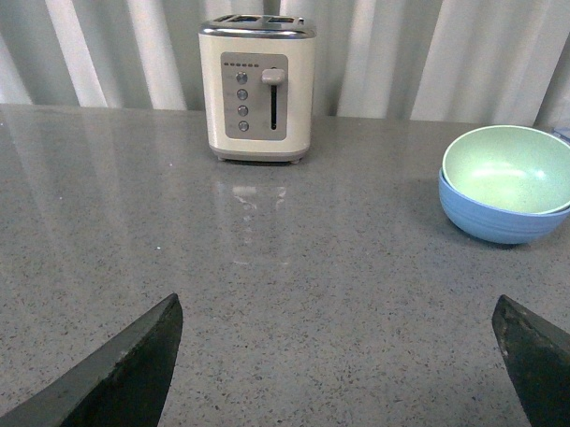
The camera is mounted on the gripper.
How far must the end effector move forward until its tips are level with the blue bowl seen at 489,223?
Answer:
Approx. 235 mm.
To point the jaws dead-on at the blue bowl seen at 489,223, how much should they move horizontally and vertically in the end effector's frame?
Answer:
Right: 175 mm and down: 104 mm.
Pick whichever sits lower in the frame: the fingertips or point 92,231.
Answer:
The fingertips.
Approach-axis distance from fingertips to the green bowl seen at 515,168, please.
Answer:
Approx. 333 mm.
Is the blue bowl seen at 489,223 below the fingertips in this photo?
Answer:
No.
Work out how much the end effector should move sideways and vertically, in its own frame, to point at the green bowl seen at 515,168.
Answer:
Right: 244 mm and down: 85 mm.
